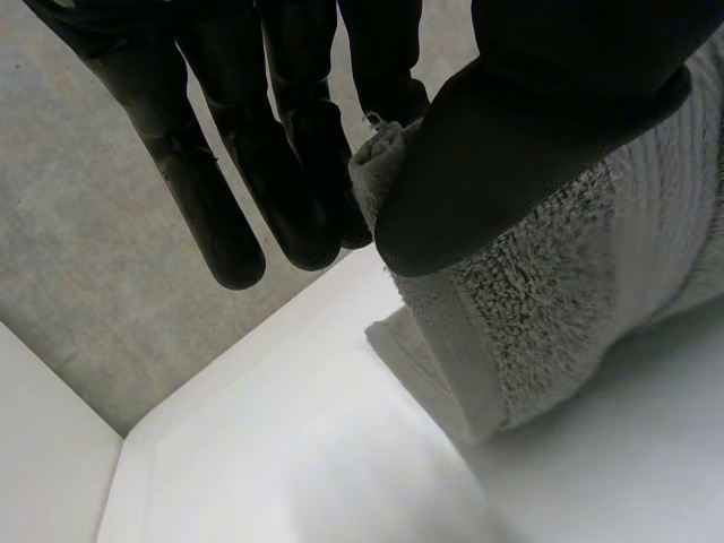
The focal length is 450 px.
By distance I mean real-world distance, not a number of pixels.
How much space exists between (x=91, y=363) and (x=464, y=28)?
858mm

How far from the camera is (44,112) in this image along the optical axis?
60.0 centimetres

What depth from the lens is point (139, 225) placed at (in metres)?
0.657

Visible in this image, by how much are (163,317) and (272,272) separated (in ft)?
0.592

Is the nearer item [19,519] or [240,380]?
[19,519]

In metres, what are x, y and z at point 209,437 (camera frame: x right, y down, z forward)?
(-0.176, 0.186, 0.507)

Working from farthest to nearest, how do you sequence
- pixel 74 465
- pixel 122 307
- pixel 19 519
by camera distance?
1. pixel 122 307
2. pixel 74 465
3. pixel 19 519

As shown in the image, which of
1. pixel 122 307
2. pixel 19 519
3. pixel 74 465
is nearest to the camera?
pixel 19 519

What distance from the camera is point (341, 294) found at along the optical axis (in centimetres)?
64.0

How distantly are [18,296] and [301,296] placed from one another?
1.297ft

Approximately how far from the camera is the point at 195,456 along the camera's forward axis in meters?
0.490

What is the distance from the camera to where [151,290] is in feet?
2.204

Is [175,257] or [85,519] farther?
[175,257]

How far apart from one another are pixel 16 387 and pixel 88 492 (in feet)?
0.512

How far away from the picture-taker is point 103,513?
494 mm

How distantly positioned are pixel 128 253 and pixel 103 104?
0.702ft

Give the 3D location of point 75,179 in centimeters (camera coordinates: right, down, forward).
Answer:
(-40.6, -13.5, 62.0)

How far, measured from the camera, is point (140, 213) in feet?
2.154

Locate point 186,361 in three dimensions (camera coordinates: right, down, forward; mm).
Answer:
(-280, 136, 700)

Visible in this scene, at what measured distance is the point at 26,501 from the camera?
1.381 feet

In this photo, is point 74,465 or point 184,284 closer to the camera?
point 74,465

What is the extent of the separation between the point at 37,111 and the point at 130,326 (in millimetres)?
321

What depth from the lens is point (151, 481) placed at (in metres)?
0.493
